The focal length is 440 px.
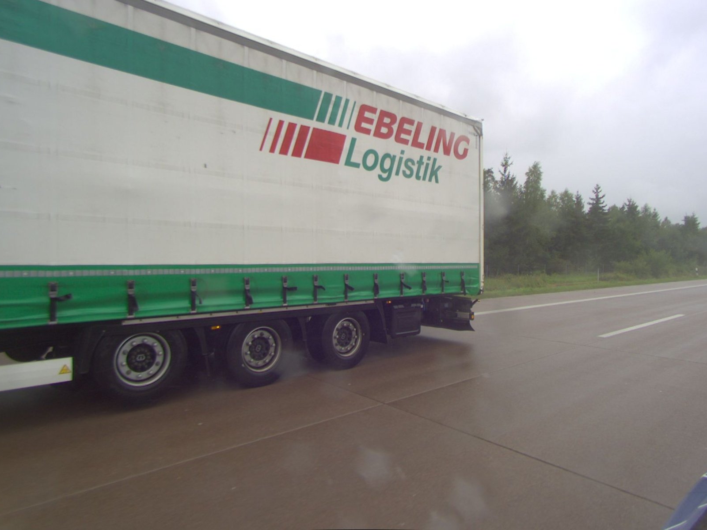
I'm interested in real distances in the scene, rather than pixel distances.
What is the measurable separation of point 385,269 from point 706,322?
960 centimetres

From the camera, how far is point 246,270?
5.00 meters

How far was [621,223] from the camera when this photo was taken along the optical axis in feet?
206

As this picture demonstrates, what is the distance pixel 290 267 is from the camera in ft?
17.6

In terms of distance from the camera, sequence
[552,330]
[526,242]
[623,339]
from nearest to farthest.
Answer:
[623,339] → [552,330] → [526,242]

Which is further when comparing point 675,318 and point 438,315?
point 675,318

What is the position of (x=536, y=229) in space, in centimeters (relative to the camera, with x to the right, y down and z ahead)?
(2100, -395, 4976)

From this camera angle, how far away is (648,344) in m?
7.78

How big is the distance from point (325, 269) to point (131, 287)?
2.26 meters

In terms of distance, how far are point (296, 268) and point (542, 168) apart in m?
52.0

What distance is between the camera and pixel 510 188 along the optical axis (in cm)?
4566

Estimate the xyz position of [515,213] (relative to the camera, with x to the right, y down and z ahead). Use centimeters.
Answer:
(1749, -538, 4662)

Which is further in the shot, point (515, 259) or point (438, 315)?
point (515, 259)

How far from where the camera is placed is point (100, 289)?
13.9ft

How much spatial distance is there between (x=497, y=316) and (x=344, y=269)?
709cm

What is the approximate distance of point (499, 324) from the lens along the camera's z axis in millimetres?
10266

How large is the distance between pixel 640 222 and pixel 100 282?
81508mm

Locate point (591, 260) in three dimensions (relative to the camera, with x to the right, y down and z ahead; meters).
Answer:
(31.93, -0.58, 58.11)

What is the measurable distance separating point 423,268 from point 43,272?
4907mm

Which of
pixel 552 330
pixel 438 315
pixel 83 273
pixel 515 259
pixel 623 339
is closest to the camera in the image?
pixel 83 273

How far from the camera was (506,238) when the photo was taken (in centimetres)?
4624

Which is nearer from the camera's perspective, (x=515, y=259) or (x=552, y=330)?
(x=552, y=330)

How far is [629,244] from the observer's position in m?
62.2
